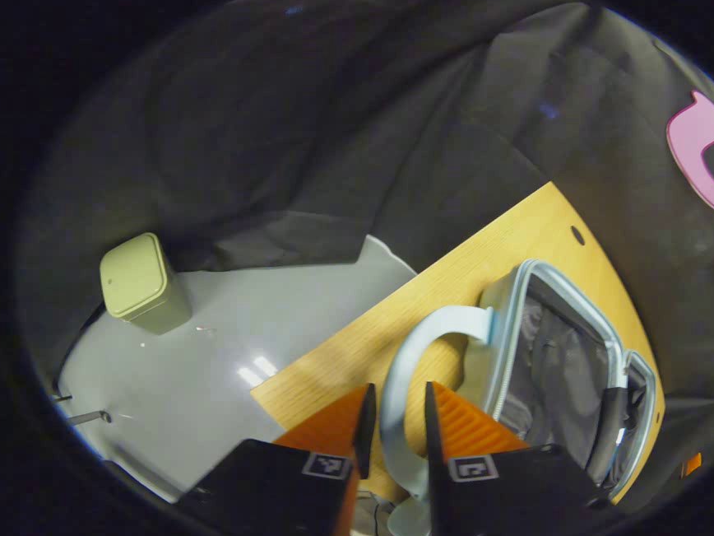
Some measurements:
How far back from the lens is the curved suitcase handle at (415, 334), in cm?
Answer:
14.3 cm.
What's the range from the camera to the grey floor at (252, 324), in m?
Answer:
0.858 m.
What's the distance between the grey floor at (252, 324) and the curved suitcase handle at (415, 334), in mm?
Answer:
840 mm.
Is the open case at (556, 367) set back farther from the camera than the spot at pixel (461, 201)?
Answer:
No.
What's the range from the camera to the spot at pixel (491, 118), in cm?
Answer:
52.3 cm.
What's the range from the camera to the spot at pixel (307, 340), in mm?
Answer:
897 mm.
